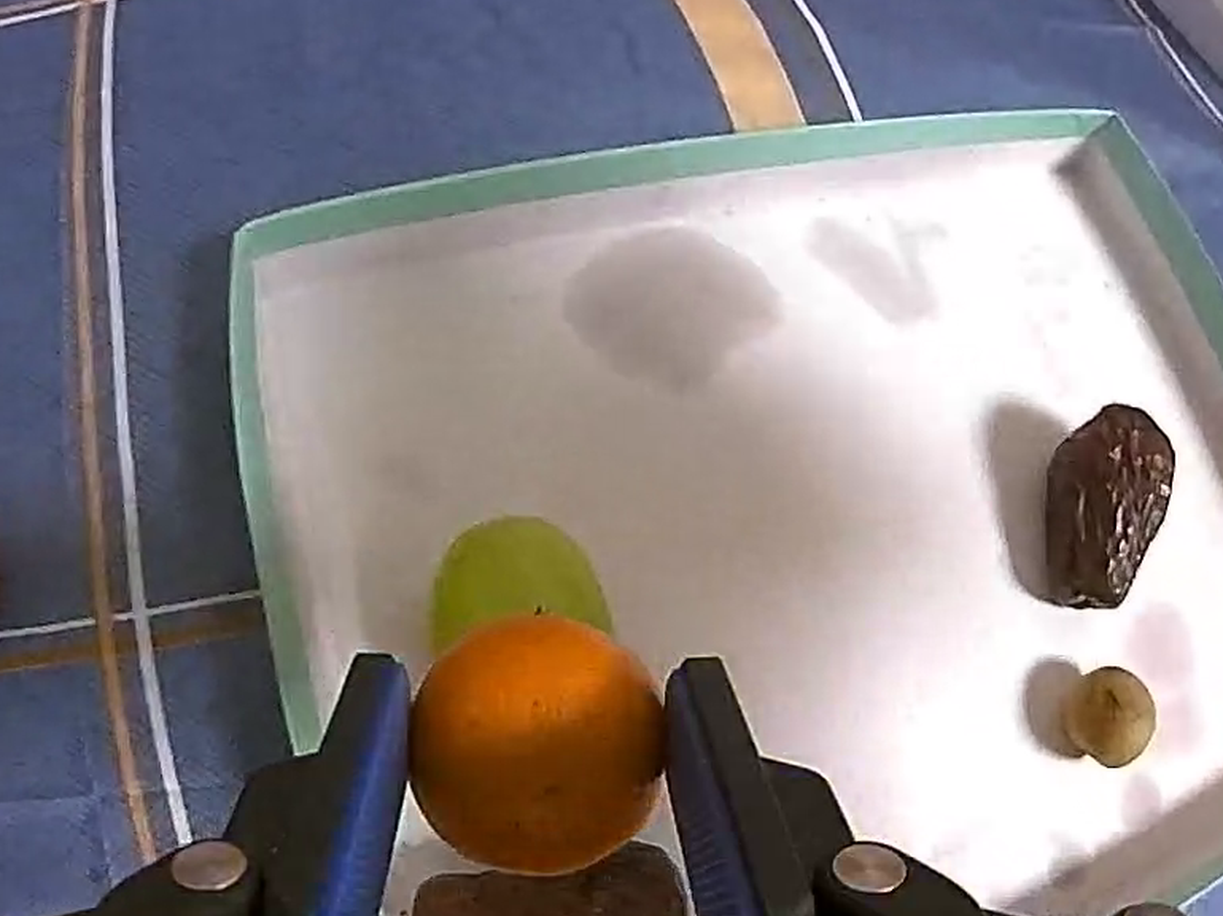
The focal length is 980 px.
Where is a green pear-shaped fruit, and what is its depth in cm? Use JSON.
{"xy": [504, 565], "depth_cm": 19.9}
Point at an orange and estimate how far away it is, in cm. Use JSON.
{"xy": [539, 737], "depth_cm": 11.0}
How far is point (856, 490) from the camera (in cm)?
24.9
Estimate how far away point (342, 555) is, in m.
0.232
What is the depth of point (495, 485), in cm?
24.3
